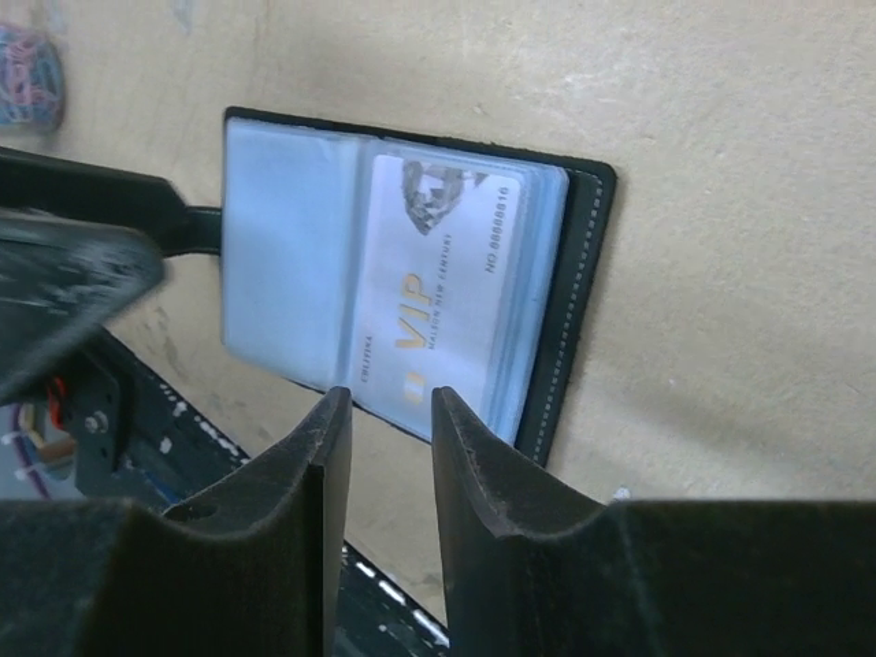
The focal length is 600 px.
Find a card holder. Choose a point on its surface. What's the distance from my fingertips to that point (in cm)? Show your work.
Where the fingertips would meet: at (390, 399), depth ≈ 15.0 cm
Card holder: at (412, 240), depth ≈ 19.1 cm
Ahead = object depth − fingertip depth = 19.1 − 15.0 = 4.1 cm
Right of the fingertips ≈ 0.7 cm
Down from the fingertips ≈ -4.7 cm
Straight-line distance = √(ahead² + right² + down²) = √(4.1² + 0.7² + (-4.7)²) = 6.3 cm
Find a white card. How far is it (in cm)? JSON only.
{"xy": [444, 208], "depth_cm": 18.2}
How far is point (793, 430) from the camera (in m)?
0.149
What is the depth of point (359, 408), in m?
0.228
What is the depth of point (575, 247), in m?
0.166
